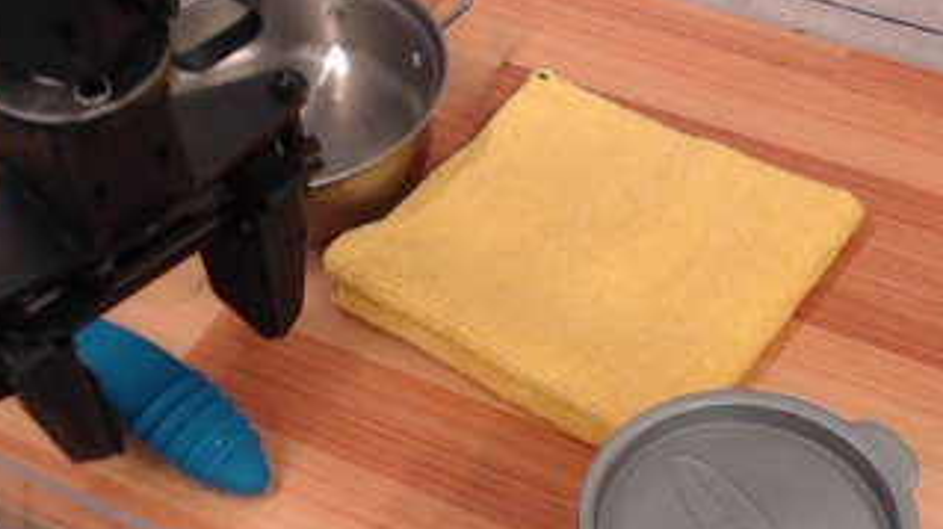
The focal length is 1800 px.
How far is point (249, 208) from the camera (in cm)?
41.3
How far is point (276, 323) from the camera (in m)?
0.44
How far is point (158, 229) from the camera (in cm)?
38.9
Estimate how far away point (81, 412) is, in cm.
40.6
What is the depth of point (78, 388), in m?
0.40
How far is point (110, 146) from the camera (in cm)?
36.8
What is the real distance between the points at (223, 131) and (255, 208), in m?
0.02
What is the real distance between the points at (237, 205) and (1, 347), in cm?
6.3
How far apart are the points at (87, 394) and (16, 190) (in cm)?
4.8
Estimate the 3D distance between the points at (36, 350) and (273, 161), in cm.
7.0
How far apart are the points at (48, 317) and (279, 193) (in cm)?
5.9
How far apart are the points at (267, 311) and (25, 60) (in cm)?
11.2
